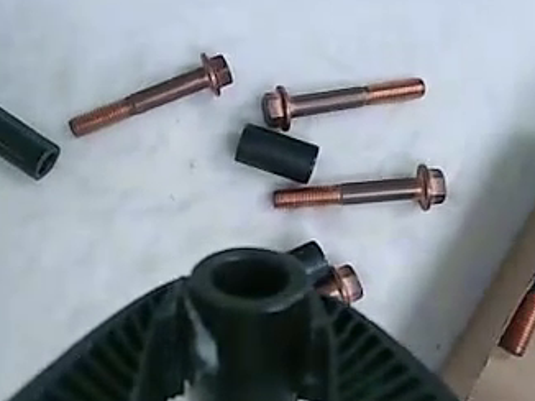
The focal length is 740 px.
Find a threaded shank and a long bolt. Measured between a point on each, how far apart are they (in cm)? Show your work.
Threaded shank: at (307, 196), depth ≈ 31.3 cm
Long bolt: at (212, 74), depth ≈ 31.4 cm
Gap in the image plane ≈ 6.6 cm
Depth gap = 31.4 − 31.3 = 0.1 cm
Straight-line distance = √(gap in the image plane² + depth gap²) = √(6.6² + 0.1²) = 6.6 cm
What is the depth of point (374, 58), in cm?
33.4
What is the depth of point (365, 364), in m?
0.11
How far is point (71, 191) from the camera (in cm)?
31.7
